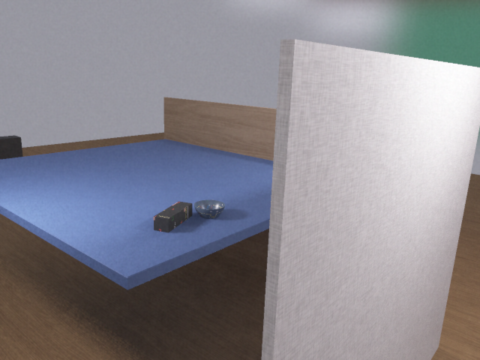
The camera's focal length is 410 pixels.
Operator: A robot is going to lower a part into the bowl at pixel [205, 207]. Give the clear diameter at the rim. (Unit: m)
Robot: Approx. 0.087 metres.
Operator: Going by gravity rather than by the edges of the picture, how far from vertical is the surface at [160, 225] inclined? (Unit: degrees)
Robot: Approx. 0°.
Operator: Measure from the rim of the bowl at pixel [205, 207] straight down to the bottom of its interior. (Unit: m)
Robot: Approx. 0.033 metres.
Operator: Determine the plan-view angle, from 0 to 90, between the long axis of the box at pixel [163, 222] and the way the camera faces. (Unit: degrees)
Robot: Approx. 18°.
